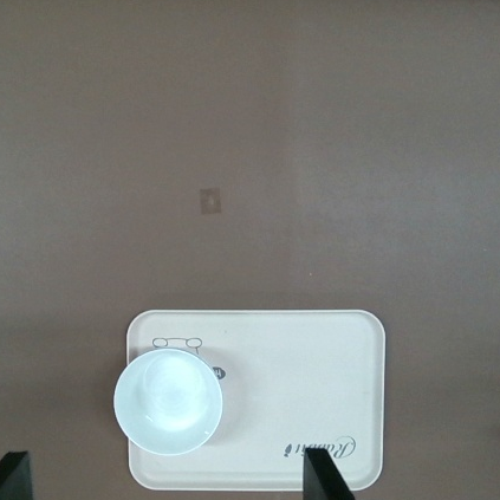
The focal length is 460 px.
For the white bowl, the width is 11.9 cm.
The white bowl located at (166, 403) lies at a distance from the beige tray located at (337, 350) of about 21.4 cm.
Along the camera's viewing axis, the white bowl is 54.1 cm out.
